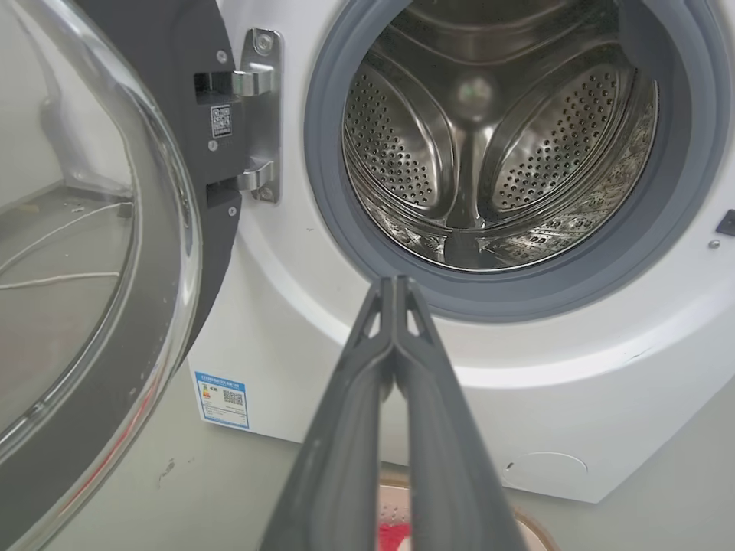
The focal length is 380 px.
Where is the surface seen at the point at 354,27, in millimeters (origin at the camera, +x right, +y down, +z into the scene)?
(-10, -183, 274)

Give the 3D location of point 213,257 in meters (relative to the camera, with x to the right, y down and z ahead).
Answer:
(-0.122, -0.014, 0.315)

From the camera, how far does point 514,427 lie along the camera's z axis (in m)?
0.466

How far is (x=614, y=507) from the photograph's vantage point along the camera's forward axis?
1.850 feet

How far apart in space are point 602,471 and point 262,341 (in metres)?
0.486

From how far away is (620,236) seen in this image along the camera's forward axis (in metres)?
0.346

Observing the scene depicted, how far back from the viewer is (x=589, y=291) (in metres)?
0.355

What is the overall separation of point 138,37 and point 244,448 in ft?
1.811

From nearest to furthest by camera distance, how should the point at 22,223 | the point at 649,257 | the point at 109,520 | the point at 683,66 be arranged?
the point at 22,223
the point at 683,66
the point at 649,257
the point at 109,520

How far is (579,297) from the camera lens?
36.0 centimetres

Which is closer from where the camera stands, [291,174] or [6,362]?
[6,362]

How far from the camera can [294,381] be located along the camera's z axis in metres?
0.492

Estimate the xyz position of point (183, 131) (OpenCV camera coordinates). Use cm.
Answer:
(-11.7, -9.2, 24.8)

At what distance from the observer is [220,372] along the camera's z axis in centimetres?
51.0

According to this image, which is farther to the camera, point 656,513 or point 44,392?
point 656,513

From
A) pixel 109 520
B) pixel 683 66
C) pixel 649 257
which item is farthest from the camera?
pixel 109 520

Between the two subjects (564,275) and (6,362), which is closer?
(6,362)

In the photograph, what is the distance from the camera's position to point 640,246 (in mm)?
321

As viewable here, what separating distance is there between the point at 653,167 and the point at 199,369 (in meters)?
0.563

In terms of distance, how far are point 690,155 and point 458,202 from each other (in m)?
0.470

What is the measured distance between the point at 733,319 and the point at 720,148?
0.555 ft

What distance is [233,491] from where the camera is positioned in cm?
54.5

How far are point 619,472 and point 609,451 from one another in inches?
2.18
